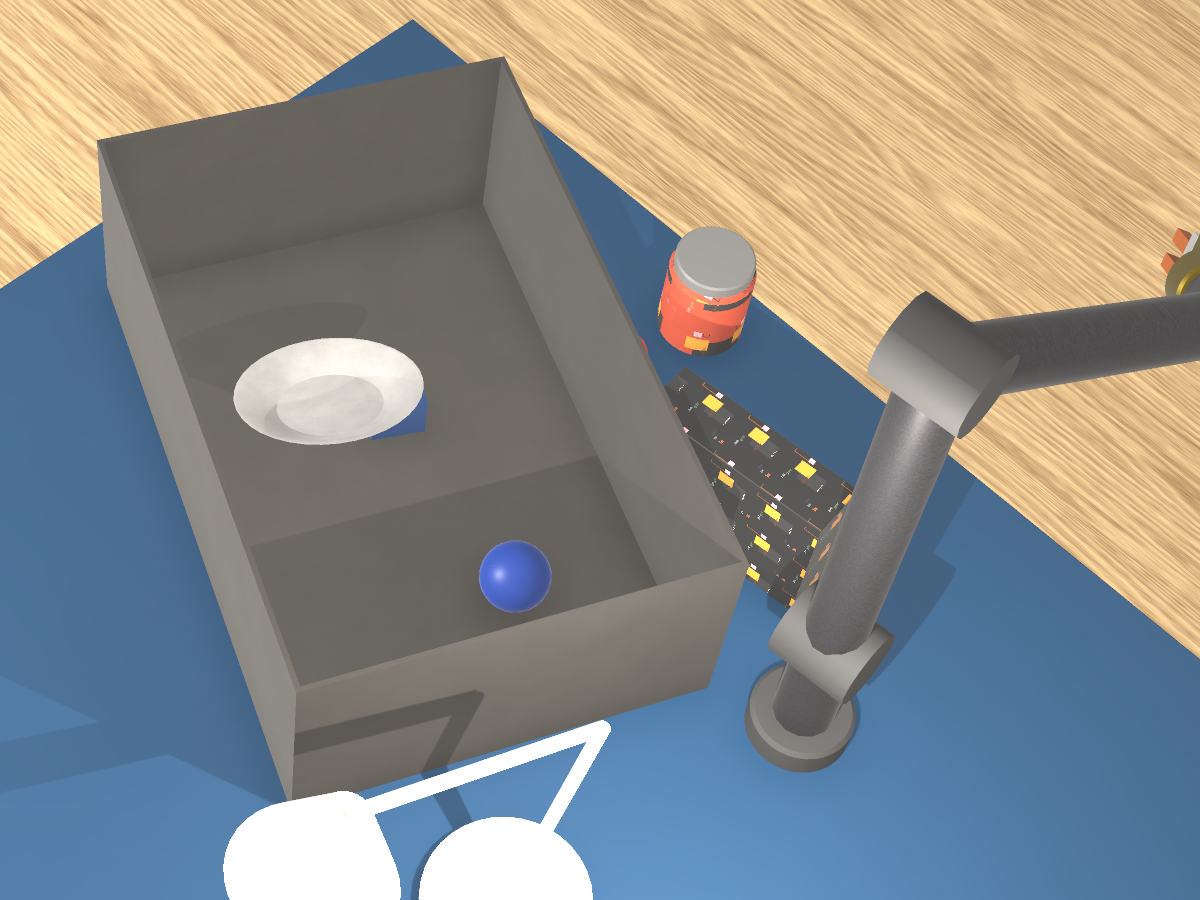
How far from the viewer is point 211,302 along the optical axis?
2.404 m

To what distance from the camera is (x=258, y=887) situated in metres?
1.757

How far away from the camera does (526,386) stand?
7.856ft

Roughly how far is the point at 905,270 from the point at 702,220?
0.954ft

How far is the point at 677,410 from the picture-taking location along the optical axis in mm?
2227

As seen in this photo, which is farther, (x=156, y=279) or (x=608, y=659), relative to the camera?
(x=156, y=279)

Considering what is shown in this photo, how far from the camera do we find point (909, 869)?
2.157 meters

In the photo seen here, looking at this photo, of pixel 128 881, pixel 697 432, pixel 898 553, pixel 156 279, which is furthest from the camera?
pixel 156 279

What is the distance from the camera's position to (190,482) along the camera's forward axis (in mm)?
2197

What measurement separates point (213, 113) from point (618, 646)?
1537 mm

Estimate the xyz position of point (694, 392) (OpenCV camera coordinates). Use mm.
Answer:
(87, -53, 2241)

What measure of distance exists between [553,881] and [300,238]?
73.6 cm

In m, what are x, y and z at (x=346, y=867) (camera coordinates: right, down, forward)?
(-0.182, 0.300, 1.741)

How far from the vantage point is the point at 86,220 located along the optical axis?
324.2 centimetres

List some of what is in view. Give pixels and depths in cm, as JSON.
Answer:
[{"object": "jar", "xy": [707, 291], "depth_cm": 235.7}, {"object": "box", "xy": [763, 488], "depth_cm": 219.1}]

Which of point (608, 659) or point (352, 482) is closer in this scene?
point (608, 659)

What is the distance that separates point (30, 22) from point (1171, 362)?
79.27 inches

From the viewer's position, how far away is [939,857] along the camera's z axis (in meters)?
2.167
